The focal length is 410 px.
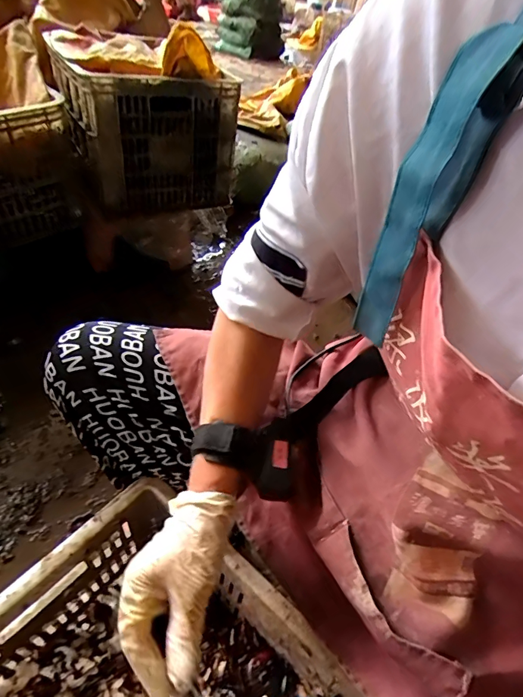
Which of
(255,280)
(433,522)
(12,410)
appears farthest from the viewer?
(12,410)

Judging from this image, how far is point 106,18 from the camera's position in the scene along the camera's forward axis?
107.4 cm

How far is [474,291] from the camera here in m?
0.204

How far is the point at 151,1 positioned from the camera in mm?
1318

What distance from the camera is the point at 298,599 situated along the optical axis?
0.363 metres

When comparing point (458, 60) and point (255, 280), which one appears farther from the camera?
point (255, 280)

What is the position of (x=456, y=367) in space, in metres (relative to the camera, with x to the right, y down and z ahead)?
(0.086, 0.008, 0.180)

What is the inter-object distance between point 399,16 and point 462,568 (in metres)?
0.341

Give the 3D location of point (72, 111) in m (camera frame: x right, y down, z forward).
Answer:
(-0.407, -0.509, 0.879)

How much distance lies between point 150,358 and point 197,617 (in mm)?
251

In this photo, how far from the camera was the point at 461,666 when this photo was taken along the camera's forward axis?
279 mm

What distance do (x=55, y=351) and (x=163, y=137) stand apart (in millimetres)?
633

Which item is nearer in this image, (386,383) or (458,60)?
(458,60)

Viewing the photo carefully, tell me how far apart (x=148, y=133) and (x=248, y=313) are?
0.693m

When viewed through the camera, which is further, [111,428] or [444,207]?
[111,428]

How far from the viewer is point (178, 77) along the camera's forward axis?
82.0 cm

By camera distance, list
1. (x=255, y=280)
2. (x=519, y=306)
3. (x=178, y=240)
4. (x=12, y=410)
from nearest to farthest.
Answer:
(x=519, y=306) → (x=255, y=280) → (x=12, y=410) → (x=178, y=240)

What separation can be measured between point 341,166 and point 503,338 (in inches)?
5.23

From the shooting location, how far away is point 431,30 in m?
0.185

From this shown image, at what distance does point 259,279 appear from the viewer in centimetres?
34.1

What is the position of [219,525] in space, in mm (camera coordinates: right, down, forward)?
(-33, 137, 318)

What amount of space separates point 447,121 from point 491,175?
0.033 metres

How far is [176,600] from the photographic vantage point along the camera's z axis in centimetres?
29.4
